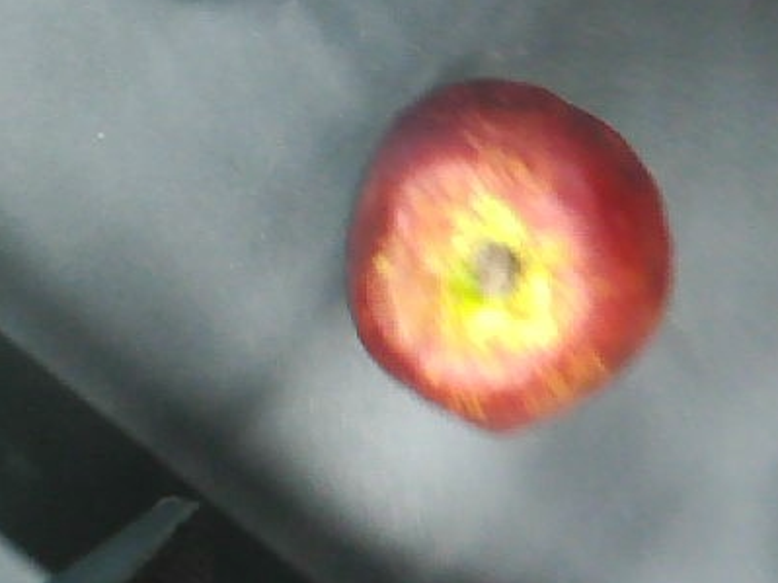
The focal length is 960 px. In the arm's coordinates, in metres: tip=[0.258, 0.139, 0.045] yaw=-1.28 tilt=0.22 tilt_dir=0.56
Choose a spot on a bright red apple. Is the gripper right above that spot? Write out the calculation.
Bright red apple: at (511, 238)
Spot straight below the gripper: (546, 425)
Gap right in the image ≈ -0.007 m
Gap up in the image ≈ 0.039 m
Image right, in the arm's axes = (cos(yaw), sin(yaw)) = (cos(-1.28), sin(-1.28)) = (0.287, -0.958)
Image up, in the arm's axes = (-sin(yaw), cos(yaw)) = (0.958, 0.287)
Move = gap right * image right + gap up * image up = -0.007 * (0.287, -0.958) + 0.039 * (0.958, 0.287) = (0.035, 0.018) m
Goal = tip + move = (0.258, 0.139) + (0.035, 0.018) = (0.293, 0.157) m
Distance to move = sqrt(0.035^2 + 0.018^2) = 0.039 m
Lined up (within 0.02 m)? 0.039 >= 0.02, so no
